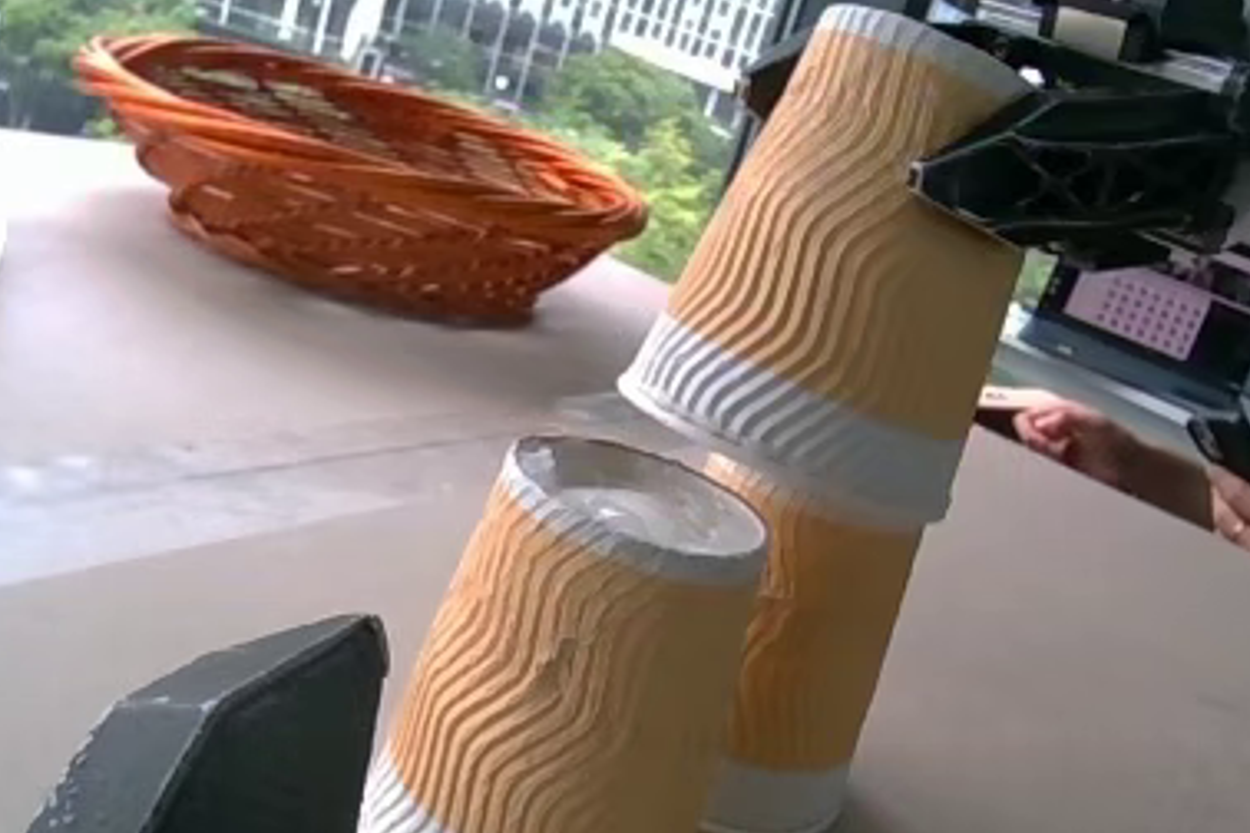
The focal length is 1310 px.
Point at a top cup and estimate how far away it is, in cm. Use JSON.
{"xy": [821, 348], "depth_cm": 27.0}
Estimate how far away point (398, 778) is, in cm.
25.3
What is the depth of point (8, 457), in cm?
35.4
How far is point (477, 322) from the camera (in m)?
0.63
